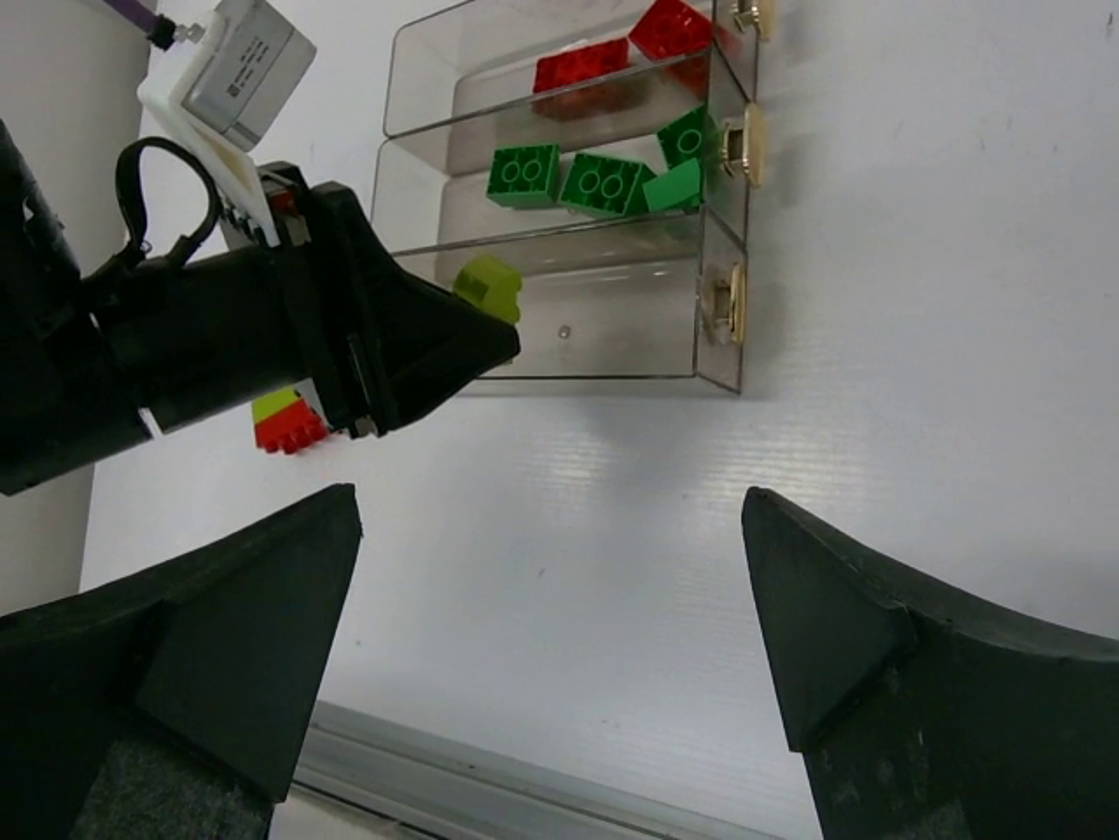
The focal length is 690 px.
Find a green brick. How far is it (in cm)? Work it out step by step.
Position in the image: (521, 170)
Edges: (523, 147), (523, 207)
Size in the image = 207 - 147 = 60 px
Real size: about 3.8 cm
Distance = focal length * real size / size in the image = 690 * 3.8 / 60 = 43.7 cm
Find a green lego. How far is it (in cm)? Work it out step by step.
Position in the image: (486, 284)
Edges: (462, 271), (517, 298)
Size in the image = sqrt((517 - 462)^2 + (298 - 271)^2) = 61 px
Real size: about 2.9 cm
Distance = focal length * real size / size in the image = 690 * 2.9 / 61 = 32.8 cm
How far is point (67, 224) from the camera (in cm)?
72.6
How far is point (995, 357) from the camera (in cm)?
29.9
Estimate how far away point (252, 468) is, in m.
0.559
